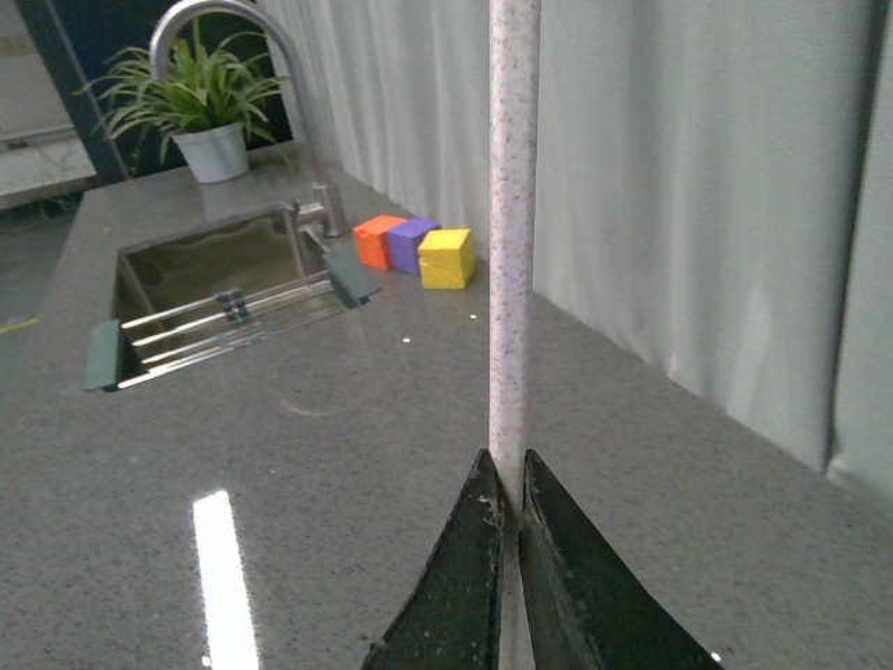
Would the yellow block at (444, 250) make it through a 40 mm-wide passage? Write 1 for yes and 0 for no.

0

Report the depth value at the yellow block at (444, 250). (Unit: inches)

Roughly 29.4 in from the viewpoint.

